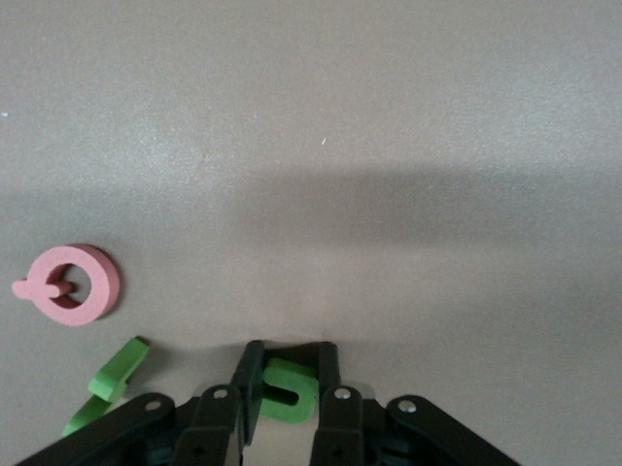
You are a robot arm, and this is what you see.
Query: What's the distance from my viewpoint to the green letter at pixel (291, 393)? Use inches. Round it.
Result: 6 in
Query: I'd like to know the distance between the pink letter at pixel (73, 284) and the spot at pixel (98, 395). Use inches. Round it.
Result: 2 in
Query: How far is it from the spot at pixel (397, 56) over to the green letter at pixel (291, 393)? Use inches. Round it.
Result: 6 in
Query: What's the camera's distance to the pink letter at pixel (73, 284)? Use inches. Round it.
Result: 6 in
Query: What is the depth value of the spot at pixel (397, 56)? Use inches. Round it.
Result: 6 in
